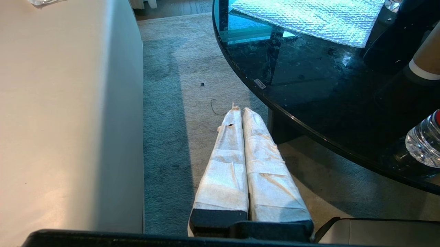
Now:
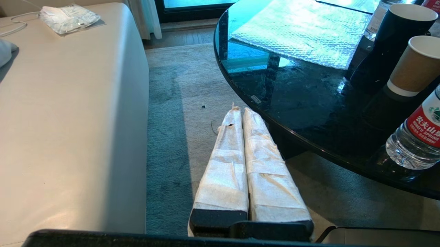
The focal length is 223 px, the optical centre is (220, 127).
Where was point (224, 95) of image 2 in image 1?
[224, 71]
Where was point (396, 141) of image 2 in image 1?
[420, 135]
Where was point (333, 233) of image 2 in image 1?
[337, 225]
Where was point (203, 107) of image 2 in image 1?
[202, 84]
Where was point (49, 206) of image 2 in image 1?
[33, 209]
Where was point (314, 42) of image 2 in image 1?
[327, 14]
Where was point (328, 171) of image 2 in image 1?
[332, 152]
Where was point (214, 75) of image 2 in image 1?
[214, 49]
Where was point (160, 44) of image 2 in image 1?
[155, 14]
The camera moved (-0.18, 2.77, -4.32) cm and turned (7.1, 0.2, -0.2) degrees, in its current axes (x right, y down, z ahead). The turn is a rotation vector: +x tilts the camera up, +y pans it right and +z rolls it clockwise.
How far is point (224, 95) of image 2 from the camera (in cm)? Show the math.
Match in image 1: (224, 71)
Lens distortion: small
Without the rotation = (224, 71) rotated by (-7.1, -0.2, 0.2) degrees = (223, 100)
Disparity in y = 100 − 95 = 5 px, too small to triangulate
Estimated depth ≈ 110.5 cm
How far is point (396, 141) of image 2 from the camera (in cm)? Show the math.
Match in image 1: (420, 135)
Lens distortion: small
Without the rotation = (420, 135) rotated by (-7.1, -0.2, 0.2) degrees = (421, 164)
Disparity in x = 421 − 396 = 25 px
Pixels from centre = 421 − 220 = 201 px
Depth = (focal length × move right − pixels from centre × move ahead) ÷ disparity = (223 × (-0.18) − 201 × (-4.32)) ÷ 25 = (-40.14 − (-868.32)) ÷ 25 = 828.18 ÷ 25 = 33.1 cm
